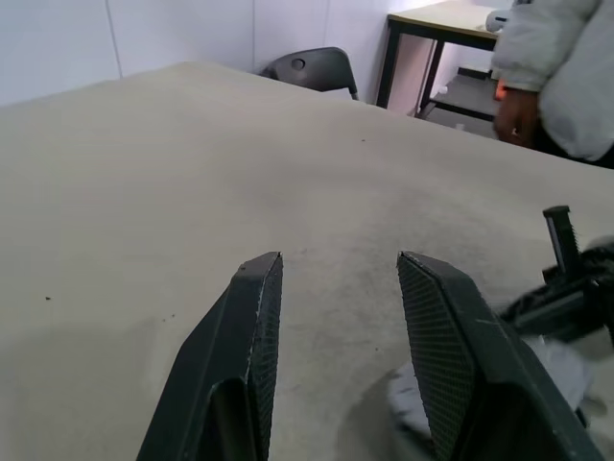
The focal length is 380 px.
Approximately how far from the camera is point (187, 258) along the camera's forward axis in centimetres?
29.7

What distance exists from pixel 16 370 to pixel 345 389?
7.42 inches

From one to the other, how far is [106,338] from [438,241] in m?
0.28

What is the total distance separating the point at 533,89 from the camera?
2.431ft

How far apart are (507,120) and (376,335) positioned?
2.353 ft

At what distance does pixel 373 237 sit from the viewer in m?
0.34

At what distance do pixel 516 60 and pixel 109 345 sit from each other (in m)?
0.84

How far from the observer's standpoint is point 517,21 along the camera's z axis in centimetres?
72.5

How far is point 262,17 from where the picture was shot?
2.810 ft

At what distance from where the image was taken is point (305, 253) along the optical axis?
1.039 ft

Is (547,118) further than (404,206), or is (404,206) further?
(547,118)

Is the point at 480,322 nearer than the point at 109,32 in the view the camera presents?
Yes

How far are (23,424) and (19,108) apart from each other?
1.529 feet

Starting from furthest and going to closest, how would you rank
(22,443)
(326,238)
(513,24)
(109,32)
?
(513,24)
(109,32)
(326,238)
(22,443)

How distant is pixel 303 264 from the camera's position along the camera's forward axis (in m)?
0.30

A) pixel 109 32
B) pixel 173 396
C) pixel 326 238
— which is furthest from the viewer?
pixel 109 32

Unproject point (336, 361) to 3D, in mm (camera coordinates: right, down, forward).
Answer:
(17, 78, 236)

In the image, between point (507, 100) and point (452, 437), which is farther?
point (507, 100)

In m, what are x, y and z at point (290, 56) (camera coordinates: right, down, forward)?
(-0.049, -0.473, 0.978)

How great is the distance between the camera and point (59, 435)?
0.611 feet

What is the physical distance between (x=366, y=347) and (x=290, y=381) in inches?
2.20

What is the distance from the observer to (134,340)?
0.23 meters

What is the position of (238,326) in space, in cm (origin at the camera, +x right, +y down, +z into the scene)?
(-1.3, 1.6, 6.9)
